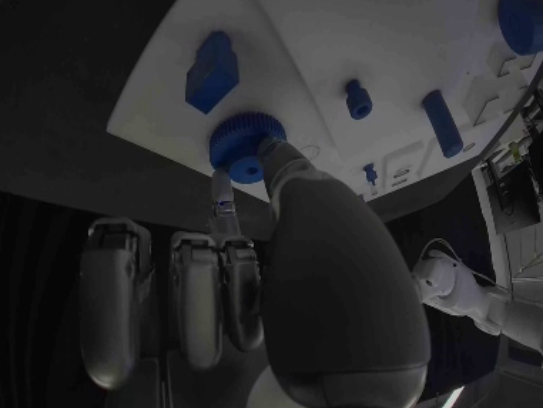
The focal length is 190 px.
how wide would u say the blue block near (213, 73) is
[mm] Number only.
26
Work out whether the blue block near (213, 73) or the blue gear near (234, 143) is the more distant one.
blue gear
